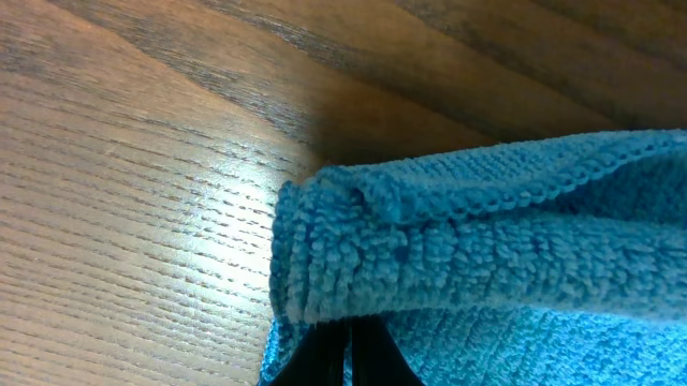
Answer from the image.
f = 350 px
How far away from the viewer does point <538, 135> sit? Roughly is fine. 8 centimetres.
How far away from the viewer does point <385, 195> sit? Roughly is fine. 7 centimetres.
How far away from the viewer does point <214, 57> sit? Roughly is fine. 8 centimetres.
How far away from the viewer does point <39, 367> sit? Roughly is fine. 11 centimetres.
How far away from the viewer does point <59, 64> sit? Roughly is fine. 8 centimetres.
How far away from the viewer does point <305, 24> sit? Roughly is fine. 8 centimetres.
